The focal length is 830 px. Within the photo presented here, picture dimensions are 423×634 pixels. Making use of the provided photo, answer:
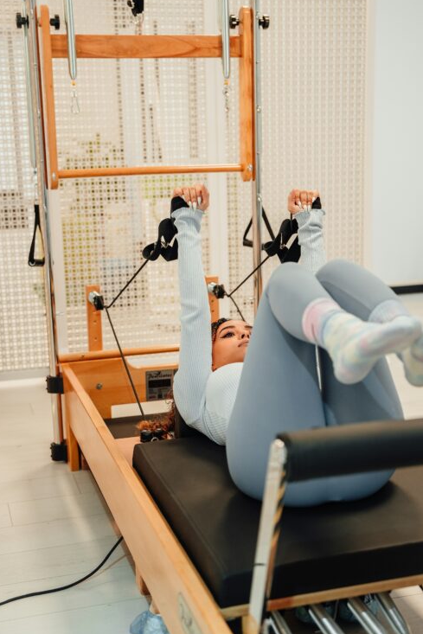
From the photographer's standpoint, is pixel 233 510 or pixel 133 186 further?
pixel 133 186

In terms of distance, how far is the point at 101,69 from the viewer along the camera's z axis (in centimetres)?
425

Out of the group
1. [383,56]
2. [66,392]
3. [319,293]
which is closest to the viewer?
[319,293]

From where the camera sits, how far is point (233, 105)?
4566 millimetres

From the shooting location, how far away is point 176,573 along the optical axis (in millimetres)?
1614

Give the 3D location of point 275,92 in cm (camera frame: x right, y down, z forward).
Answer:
(34, -119, 443)

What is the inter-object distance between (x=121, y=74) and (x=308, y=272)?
2.95 meters

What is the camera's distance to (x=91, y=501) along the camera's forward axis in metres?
2.98

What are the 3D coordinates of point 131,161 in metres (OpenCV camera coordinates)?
(-0.42, -0.82, 4.40)

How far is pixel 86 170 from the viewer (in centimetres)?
308

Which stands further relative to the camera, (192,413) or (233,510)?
(192,413)

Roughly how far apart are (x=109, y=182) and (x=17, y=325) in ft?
3.18

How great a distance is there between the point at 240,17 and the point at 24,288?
2053 mm

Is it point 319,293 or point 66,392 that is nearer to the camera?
point 319,293

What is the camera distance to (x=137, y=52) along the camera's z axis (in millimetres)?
3050

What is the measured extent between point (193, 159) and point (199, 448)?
2.54m

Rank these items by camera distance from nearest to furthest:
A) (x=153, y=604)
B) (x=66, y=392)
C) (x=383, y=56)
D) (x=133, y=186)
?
(x=153, y=604), (x=66, y=392), (x=133, y=186), (x=383, y=56)

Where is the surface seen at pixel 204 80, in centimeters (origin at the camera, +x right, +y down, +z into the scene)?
(-4, -124, 439)

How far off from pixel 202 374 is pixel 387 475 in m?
0.58

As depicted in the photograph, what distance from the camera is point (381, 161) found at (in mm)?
7006

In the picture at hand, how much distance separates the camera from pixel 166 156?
443cm

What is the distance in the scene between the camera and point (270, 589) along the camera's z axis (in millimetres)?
1426

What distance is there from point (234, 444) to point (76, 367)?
63.4 inches
